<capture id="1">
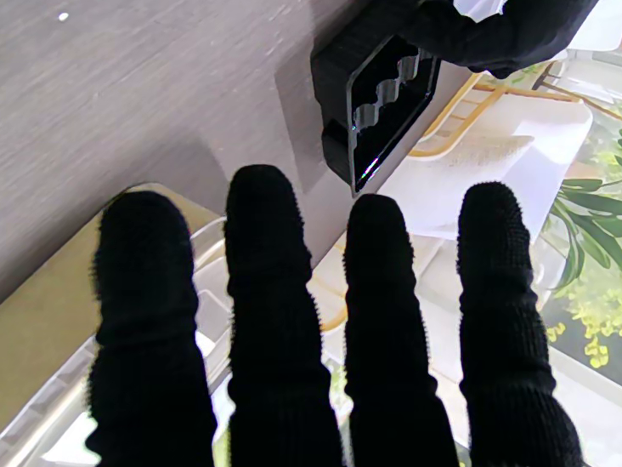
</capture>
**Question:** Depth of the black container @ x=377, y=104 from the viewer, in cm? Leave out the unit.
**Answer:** 38.2

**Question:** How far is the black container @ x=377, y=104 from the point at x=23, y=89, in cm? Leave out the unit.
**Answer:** 26.8

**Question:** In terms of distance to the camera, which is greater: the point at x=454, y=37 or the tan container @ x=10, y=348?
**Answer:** point at x=454, y=37

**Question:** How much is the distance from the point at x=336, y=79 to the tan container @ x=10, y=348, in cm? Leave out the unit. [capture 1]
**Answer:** 23.5

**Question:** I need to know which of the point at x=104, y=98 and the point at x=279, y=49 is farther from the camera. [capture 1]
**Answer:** point at x=279, y=49

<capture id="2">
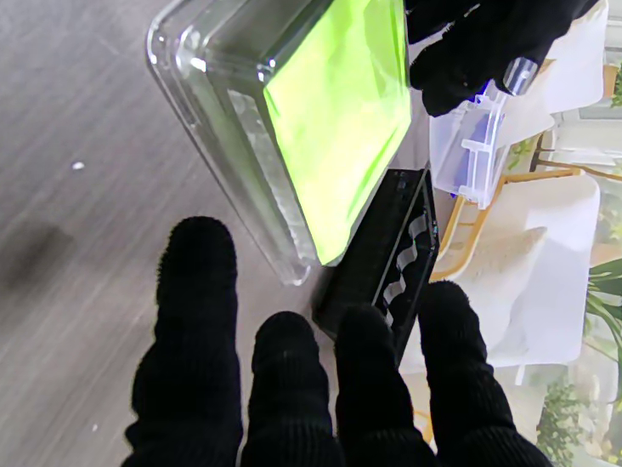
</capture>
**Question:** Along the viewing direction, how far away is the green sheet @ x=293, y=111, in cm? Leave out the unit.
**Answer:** 17.2

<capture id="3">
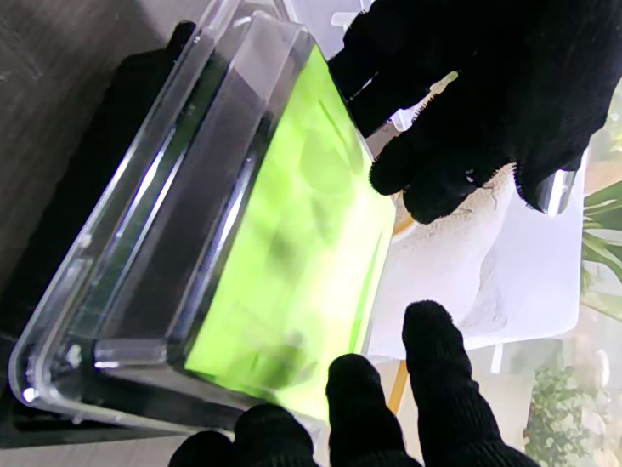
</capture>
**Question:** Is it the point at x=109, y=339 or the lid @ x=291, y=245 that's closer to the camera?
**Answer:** point at x=109, y=339

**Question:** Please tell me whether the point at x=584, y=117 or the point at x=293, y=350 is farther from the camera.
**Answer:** point at x=293, y=350

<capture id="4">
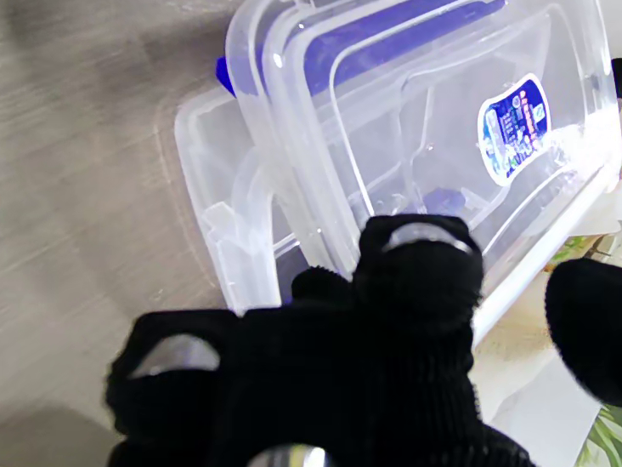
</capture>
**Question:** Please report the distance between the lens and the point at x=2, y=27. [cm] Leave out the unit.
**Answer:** 14.2

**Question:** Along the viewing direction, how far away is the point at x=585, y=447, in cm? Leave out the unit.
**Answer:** 42.7

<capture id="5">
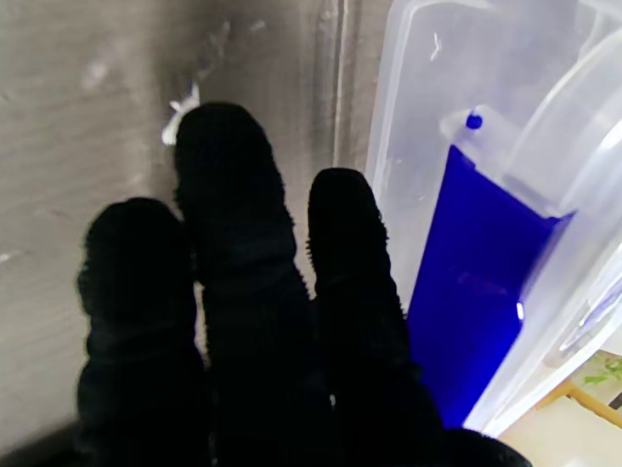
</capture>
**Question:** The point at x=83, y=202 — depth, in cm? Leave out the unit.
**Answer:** 12.9

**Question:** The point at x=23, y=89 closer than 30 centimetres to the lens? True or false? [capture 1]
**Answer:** true

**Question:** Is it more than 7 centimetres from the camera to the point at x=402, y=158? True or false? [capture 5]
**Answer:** true

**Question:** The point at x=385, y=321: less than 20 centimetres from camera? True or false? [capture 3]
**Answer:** false

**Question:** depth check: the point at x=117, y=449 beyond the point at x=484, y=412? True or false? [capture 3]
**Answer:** true

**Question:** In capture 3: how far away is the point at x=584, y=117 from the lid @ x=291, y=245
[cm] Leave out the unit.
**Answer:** 10.0

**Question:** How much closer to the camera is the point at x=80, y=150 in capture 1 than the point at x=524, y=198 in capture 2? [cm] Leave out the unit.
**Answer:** 44.3

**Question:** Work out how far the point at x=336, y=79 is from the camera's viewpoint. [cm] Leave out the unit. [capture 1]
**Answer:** 31.8

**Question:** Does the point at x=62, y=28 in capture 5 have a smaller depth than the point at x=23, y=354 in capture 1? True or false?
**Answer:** true

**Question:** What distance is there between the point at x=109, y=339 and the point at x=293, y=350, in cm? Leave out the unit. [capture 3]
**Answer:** 6.4

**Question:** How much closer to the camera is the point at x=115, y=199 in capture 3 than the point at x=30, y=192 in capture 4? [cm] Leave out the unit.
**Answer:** 5.3

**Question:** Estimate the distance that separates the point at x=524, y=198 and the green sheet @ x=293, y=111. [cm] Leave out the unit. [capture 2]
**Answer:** 57.4

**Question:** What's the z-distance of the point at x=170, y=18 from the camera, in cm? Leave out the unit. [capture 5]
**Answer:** 10.6

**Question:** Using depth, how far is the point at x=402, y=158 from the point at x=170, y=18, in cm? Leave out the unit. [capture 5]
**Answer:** 9.7

